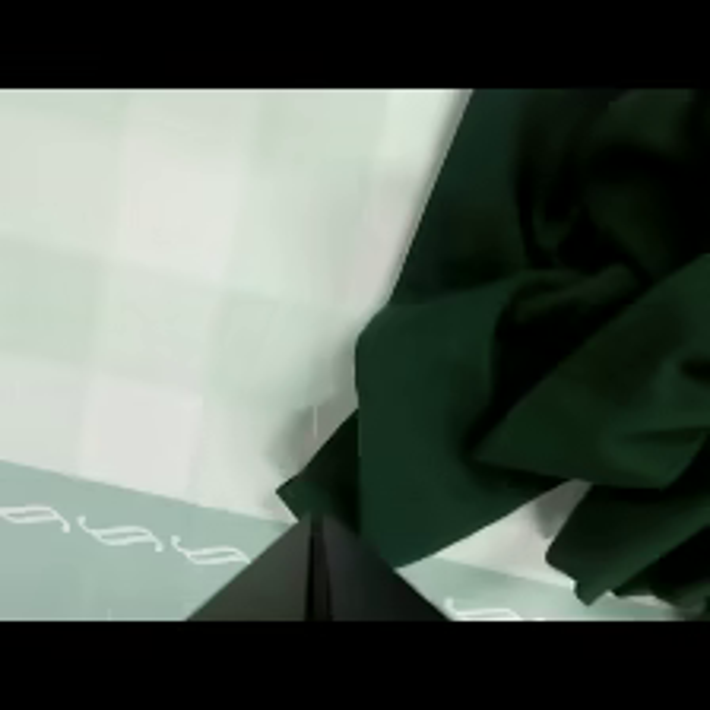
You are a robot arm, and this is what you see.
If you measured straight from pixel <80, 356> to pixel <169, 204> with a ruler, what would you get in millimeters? 65 mm
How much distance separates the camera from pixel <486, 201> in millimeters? 239 mm
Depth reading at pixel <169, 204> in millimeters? 248 mm
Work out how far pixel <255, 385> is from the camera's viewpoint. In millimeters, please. 268 mm
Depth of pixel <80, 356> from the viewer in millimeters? 266 mm
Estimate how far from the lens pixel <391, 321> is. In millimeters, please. 248 mm
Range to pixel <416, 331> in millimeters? 242 mm
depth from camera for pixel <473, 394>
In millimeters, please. 239 mm
